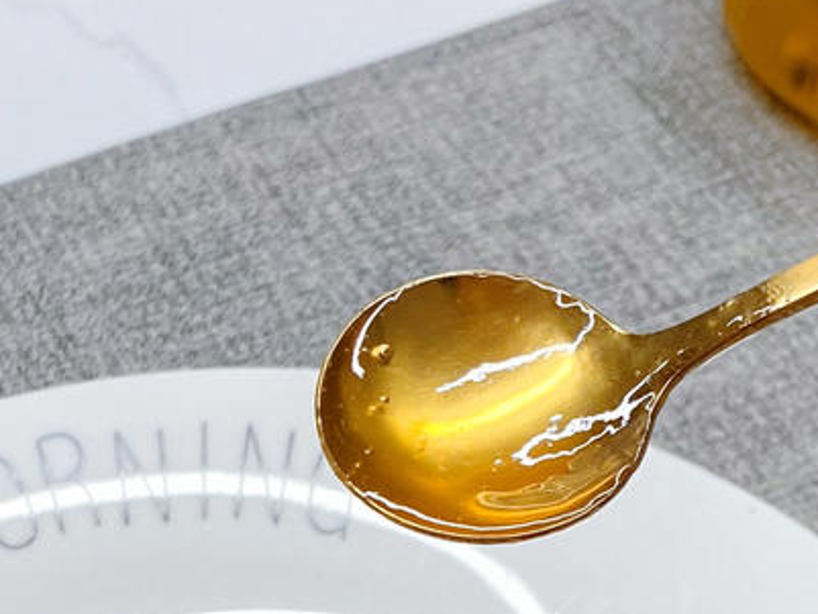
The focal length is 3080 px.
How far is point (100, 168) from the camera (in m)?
0.43
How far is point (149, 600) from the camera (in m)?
0.35
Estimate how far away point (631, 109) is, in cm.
44.3
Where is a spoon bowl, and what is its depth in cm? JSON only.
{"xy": [486, 404], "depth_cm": 31.5}
